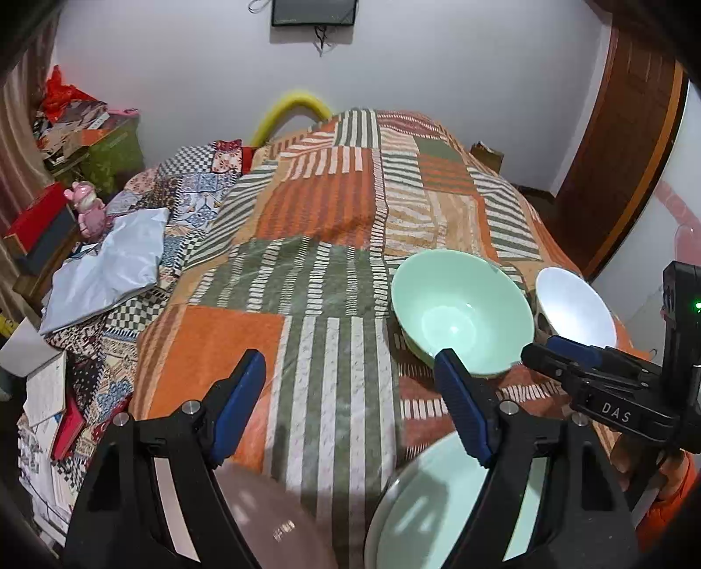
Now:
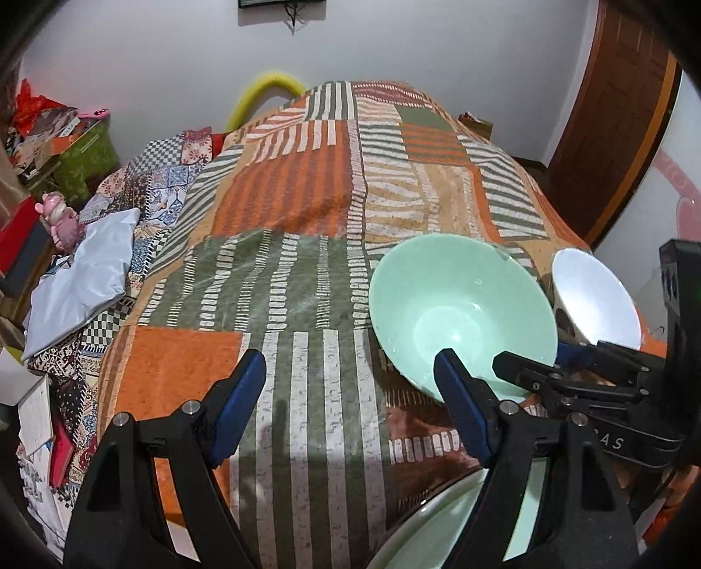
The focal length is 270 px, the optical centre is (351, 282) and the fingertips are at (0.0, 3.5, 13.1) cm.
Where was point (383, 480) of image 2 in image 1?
[394, 432]
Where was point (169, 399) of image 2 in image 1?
[217, 365]
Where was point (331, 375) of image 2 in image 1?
[357, 350]
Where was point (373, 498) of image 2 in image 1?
[386, 446]
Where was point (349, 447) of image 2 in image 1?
[369, 404]
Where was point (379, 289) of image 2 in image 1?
[397, 288]
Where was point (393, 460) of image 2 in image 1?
[403, 416]
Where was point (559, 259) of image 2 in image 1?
[543, 276]
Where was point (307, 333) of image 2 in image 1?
[339, 319]
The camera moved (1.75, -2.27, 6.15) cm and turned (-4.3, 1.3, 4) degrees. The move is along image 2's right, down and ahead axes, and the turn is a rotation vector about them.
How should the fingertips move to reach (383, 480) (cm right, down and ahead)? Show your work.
Same point in image 1: (394, 432)
Lens distortion: too large to triangulate
Depth ≈ 13.3 cm
Right of the camera ≈ 2.0 cm
Down from the camera ≈ 12.3 cm
Offset = (right, down, depth) - fingertips = (2.0, 12.3, 13.3) - (0.0, 3.5, 13.1) = (2.0, 8.8, 0.2) cm
Between the fingers? no
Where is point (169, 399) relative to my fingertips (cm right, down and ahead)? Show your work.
Same point in image 1: (217, 365)
Lens distortion: too large to triangulate
Depth ≈ 15.9 cm
Right of the camera ≈ -14.1 cm
Down from the camera ≈ 9.1 cm
Offset = (right, down, depth) - fingertips = (-14.1, 9.1, 15.9) - (0.0, 3.5, 13.1) = (-14.1, 5.6, 2.8) cm
Between the fingers? no
